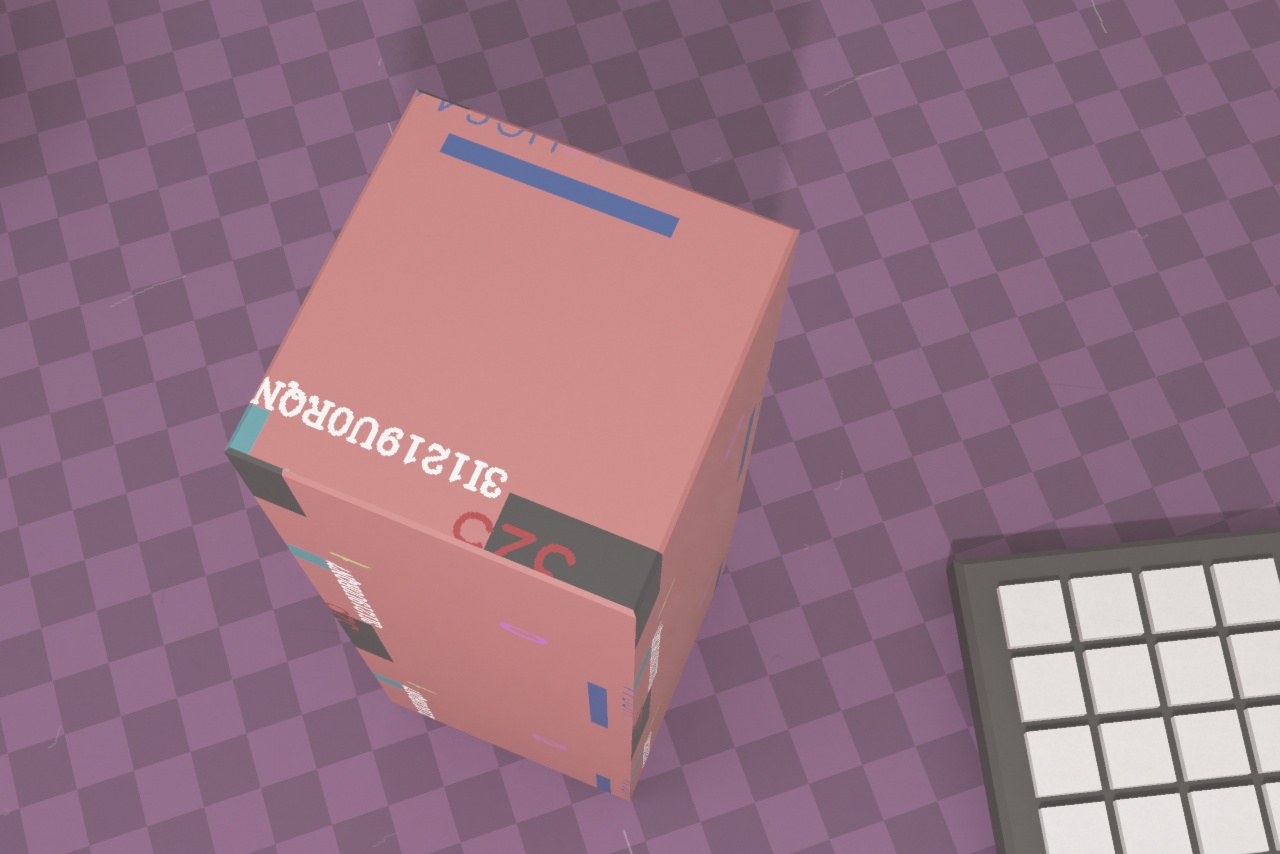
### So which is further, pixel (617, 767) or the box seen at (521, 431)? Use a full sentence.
Between pixel (617, 767) and the box seen at (521, 431), the greater distance from the camera belongs to pixel (617, 767).

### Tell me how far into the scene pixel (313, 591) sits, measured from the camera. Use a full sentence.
In camera coordinates, pixel (313, 591) has a depth of 44.3 cm.

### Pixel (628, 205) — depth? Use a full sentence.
The distance between the camera and pixel (628, 205) comes out to 26.3 cm.

